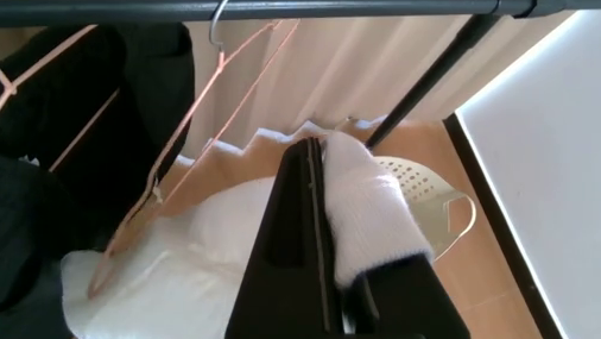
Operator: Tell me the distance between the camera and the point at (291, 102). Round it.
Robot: 4 feet
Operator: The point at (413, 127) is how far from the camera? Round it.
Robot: 6 feet
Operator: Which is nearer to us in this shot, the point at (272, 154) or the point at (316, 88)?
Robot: The point at (316, 88)
